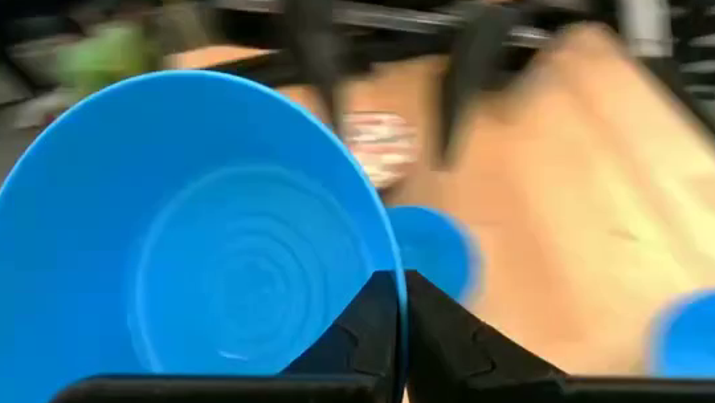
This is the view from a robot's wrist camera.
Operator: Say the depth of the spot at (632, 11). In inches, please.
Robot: around 21.1 in
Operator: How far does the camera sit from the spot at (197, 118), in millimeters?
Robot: around 126 mm
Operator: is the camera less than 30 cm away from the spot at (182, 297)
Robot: yes
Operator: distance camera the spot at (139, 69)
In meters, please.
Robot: around 0.452 m
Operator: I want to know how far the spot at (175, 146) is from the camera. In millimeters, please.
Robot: around 135 mm
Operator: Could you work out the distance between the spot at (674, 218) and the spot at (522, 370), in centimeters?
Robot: around 41.1 cm
